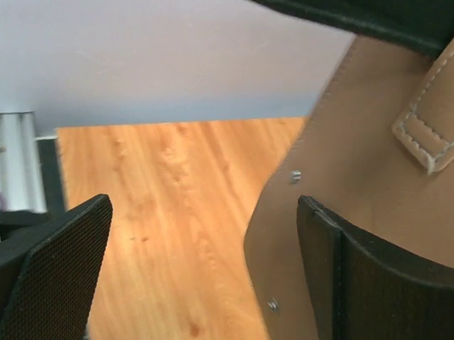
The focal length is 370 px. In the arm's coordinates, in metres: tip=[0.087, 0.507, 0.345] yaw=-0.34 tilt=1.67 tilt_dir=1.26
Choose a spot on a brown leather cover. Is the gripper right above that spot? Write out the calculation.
Brown leather cover: at (432, 163)
Going straight down, the gripper lands at: (203, 205)
Gap right in the image ≈ 0.056 m
Gap up in the image ≈ -0.016 m, ignoring height (the point only appears above the landing spot because of the viewpoint)
Image right, in the arm's axes = (cos(yaw), sin(yaw)) = (cos(-0.34), sin(-0.34)) = (0.943, -0.333)
Image up, in the arm's axes = (-sin(yaw), cos(yaw)) = (0.333, 0.943)
Move = gap right * image right + gap up * image up = 0.056 * (0.943, -0.333) + (-0.016) * (0.333, 0.943) = (0.047, -0.034) m
Target = tip + move = (0.087, 0.507) + (0.047, -0.034) = (0.134, 0.473) m
Length of the move = sqrt(0.047^2 + (-0.034)^2) = 0.058 m
Lined up (within 0.02 m)? 0.058 >= 0.02, so no
